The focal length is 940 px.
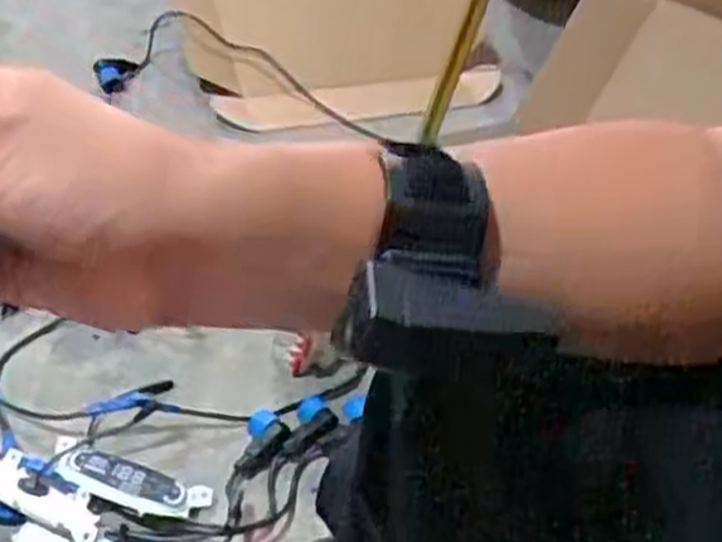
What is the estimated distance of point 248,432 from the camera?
98.0 centimetres

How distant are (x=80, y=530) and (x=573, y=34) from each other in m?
0.939

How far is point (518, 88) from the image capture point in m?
1.563

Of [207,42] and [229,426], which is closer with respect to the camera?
[229,426]

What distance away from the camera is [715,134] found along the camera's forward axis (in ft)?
1.266

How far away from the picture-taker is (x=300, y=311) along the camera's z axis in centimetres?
32.8

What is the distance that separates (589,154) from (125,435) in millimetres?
693

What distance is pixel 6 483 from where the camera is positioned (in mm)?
841

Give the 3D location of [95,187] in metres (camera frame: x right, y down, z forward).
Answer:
(-0.083, -0.026, 0.291)

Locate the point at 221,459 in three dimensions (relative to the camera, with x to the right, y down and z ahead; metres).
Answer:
(-0.148, 0.199, 0.979)

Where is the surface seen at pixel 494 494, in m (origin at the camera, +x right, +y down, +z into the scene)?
(0.061, 0.103, 0.429)

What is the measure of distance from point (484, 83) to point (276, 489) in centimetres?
90.3

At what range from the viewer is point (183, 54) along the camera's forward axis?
1.523m

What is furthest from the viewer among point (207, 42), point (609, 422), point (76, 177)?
point (207, 42)

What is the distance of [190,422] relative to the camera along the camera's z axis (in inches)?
38.13

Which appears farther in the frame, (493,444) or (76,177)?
(493,444)

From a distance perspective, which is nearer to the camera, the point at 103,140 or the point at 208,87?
the point at 103,140

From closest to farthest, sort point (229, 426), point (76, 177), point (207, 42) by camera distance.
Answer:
point (76, 177) → point (229, 426) → point (207, 42)

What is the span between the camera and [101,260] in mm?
301

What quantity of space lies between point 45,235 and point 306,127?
47.35 inches

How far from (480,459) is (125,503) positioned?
0.541 metres

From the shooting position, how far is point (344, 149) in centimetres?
33.0

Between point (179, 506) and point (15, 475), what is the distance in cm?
15.5
